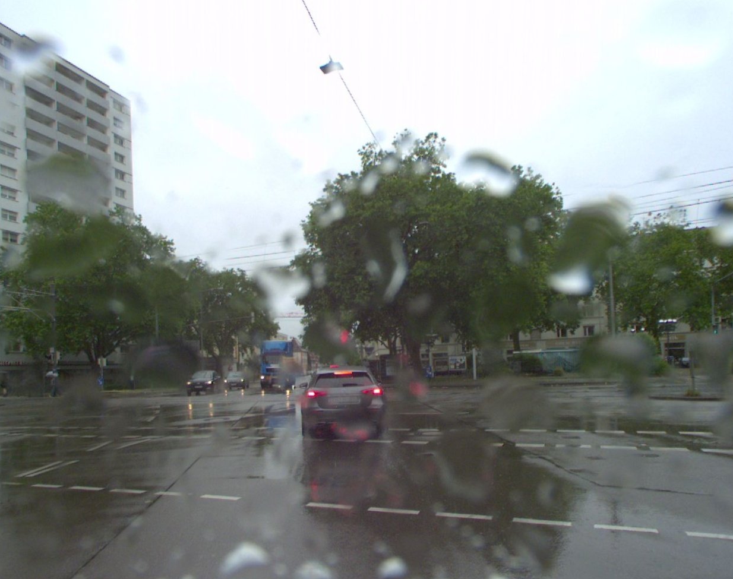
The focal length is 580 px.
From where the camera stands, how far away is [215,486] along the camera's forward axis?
6.87m

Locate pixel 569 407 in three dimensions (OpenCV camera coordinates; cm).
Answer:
(536, 317, 1577)

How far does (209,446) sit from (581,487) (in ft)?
21.8

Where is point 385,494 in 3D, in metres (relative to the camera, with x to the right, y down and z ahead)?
(0.33, 3.85, 10.61)

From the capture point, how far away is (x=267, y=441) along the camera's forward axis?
35.5 ft

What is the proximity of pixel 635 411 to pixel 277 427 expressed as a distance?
9.18 meters

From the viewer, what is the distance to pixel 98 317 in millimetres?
64870

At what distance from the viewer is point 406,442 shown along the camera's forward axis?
10.7m

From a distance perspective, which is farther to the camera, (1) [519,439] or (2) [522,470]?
(1) [519,439]

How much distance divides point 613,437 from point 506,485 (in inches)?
179

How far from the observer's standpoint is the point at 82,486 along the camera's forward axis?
721 cm

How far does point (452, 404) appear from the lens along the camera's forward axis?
1866cm

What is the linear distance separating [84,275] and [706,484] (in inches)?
2334

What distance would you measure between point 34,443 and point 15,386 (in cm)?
317

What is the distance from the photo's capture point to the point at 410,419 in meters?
10.9

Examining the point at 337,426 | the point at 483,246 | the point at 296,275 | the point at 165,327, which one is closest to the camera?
the point at 337,426

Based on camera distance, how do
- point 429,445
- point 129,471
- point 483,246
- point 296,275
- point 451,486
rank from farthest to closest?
point 296,275 > point 483,246 > point 429,445 > point 129,471 > point 451,486

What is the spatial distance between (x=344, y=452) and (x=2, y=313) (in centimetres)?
5674

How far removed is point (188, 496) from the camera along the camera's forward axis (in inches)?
251

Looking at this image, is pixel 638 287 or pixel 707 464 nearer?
pixel 707 464

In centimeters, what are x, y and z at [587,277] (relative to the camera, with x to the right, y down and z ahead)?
(2454, -101, 6870)

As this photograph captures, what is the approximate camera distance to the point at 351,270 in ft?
144

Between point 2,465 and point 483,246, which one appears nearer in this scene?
point 2,465
